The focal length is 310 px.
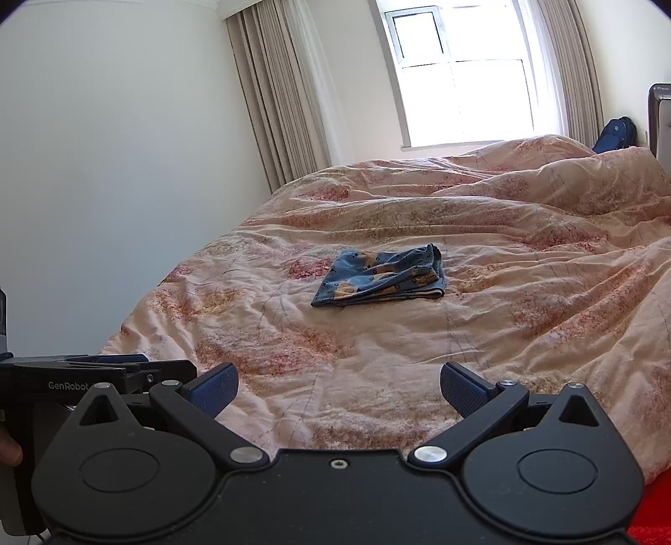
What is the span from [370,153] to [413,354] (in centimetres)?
255.7

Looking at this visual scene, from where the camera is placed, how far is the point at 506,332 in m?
0.389

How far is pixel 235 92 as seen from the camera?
232.5 cm

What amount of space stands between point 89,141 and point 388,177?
1551mm

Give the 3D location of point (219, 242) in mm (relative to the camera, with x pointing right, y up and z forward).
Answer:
(-397, 156, 982)

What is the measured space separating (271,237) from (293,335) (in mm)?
512

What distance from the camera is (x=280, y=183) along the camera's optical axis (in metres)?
2.826

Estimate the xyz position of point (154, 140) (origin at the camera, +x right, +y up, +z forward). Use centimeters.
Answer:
(-116.5, 94.4, 156.6)

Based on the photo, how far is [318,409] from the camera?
36.5cm

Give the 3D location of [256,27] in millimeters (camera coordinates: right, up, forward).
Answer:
(-763, 2411, 2060)

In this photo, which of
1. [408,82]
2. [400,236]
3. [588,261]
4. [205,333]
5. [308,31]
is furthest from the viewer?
[408,82]

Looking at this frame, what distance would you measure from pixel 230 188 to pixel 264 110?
0.855m

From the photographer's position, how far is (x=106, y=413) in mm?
68

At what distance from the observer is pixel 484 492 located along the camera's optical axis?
0.044m

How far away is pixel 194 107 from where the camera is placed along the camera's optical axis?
6.130 feet

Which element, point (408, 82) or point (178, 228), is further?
point (408, 82)

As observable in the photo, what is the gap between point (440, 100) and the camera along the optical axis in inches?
104.02

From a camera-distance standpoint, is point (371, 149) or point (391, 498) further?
point (371, 149)

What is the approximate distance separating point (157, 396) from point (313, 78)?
2.819 meters

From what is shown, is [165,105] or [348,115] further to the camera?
[348,115]

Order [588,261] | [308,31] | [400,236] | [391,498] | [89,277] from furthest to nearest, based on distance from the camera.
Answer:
[308,31], [89,277], [400,236], [588,261], [391,498]

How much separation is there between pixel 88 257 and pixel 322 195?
121.0cm

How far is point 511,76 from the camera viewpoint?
2289mm
